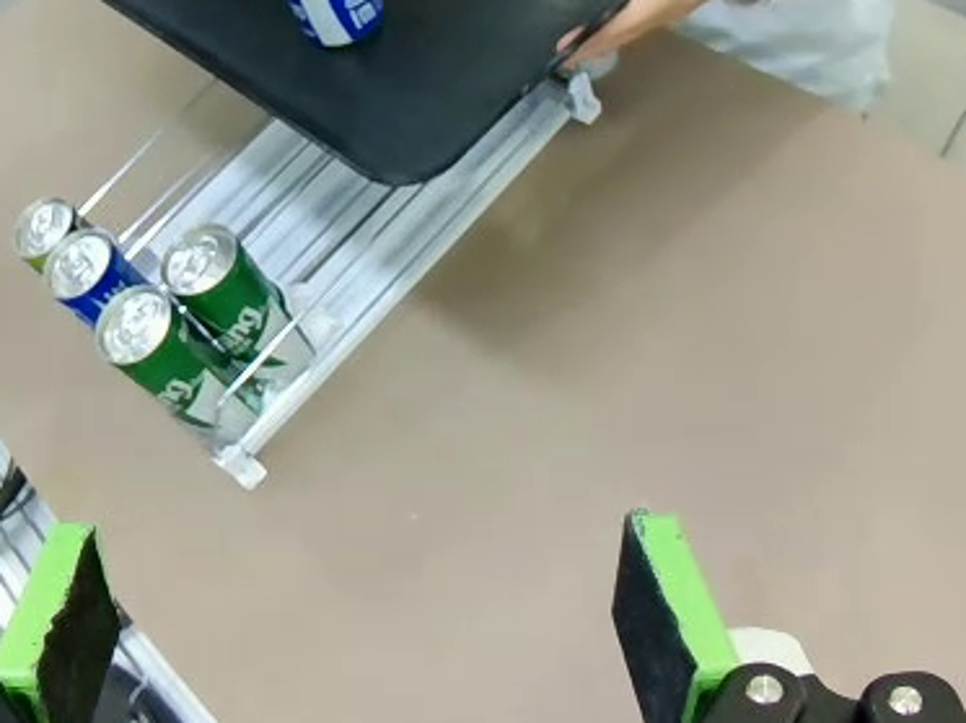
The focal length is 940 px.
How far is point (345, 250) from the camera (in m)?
0.691
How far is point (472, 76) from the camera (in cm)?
52.7
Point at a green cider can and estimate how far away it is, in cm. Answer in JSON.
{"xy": [213, 275], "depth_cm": 53.5}
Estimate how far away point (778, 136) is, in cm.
63.2
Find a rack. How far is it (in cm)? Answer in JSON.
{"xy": [345, 242], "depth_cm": 69.5}
